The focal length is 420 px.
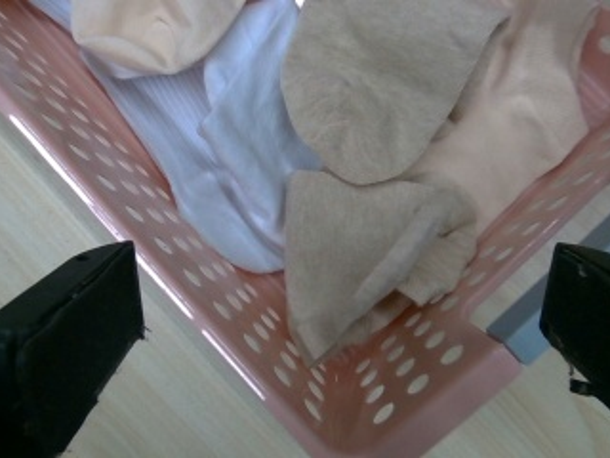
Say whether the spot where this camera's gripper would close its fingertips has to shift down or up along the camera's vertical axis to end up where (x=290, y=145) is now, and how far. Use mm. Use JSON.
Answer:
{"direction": "up", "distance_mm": 46}

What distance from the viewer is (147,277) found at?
214 mm

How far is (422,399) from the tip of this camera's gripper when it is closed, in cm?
5.6

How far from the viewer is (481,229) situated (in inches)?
7.94

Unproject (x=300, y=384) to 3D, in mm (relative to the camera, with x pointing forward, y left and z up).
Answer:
(147, 2, -55)

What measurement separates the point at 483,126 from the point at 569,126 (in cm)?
3.8

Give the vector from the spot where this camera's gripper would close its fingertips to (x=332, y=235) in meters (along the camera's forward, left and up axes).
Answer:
(0.078, -0.004, 0.003)

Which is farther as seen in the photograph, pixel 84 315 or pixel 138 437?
pixel 138 437

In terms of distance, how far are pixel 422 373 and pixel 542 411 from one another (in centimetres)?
10.8

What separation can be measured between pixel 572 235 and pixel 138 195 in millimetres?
203

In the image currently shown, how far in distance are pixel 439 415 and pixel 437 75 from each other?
0.134 meters

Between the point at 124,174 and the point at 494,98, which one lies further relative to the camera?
the point at 494,98

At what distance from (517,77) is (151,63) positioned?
0.168m

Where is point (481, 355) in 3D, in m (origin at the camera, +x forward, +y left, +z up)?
(0.126, -0.054, -0.039)

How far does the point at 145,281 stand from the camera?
0.702 ft

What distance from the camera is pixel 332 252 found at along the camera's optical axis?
190mm

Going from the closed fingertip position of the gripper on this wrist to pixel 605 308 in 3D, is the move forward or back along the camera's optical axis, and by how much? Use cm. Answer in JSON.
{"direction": "back", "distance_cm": 4.2}

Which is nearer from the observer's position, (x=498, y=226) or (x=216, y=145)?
(x=216, y=145)

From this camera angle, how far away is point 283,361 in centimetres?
15.1

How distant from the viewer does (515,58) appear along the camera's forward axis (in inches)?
7.61

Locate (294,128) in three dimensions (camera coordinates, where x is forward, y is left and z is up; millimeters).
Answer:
(179, 4, 43)

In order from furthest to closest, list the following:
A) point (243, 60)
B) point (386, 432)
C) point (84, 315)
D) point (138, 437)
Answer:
point (138, 437) > point (243, 60) > point (386, 432) > point (84, 315)

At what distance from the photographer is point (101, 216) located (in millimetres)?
130

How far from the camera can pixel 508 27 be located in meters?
0.195

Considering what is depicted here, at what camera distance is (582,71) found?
20.1cm

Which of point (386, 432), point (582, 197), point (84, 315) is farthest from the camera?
point (582, 197)

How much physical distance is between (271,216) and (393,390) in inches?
3.51
